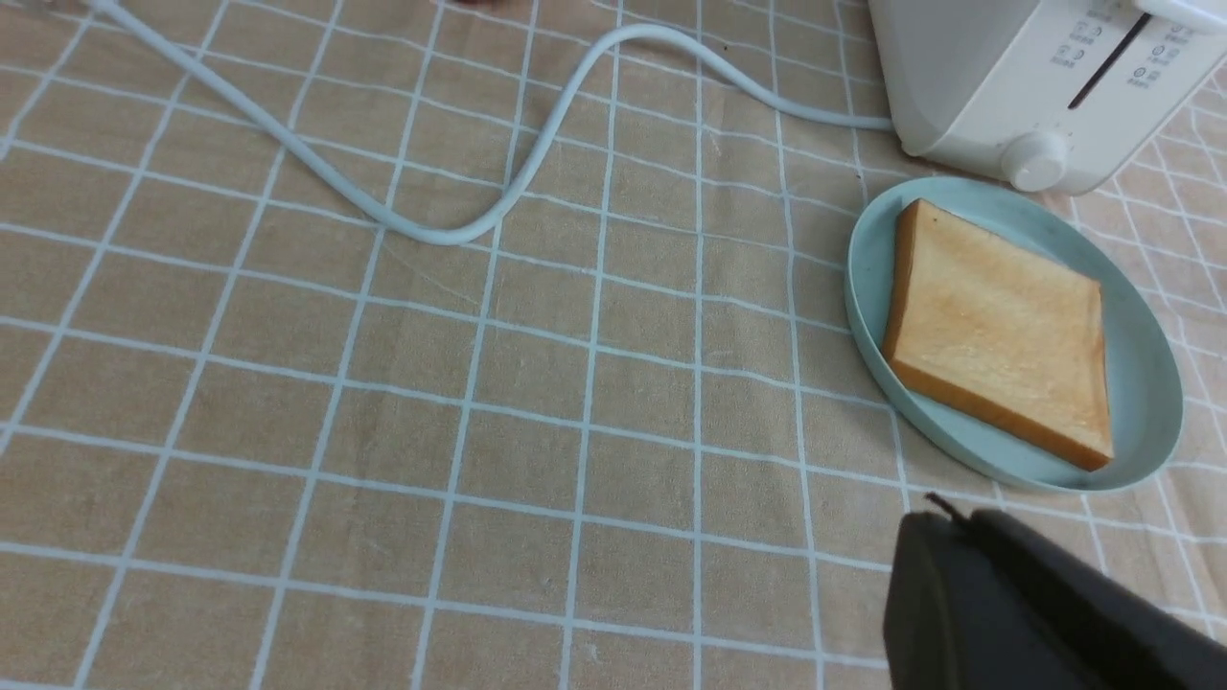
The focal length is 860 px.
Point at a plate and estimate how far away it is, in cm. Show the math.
Location: (1146, 382)
Edge pixels: (862, 210), (1156, 470)
Apparent span = sqrt((1156 - 862)**2 + (470 - 210)**2) = 392 px
Actual span ~ 18.5 cm
Depth = focal length * actual span / apparent span = 860 * 18.5 / 392 = 40.6 cm
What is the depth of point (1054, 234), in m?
0.47
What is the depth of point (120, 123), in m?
0.35
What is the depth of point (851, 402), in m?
0.40
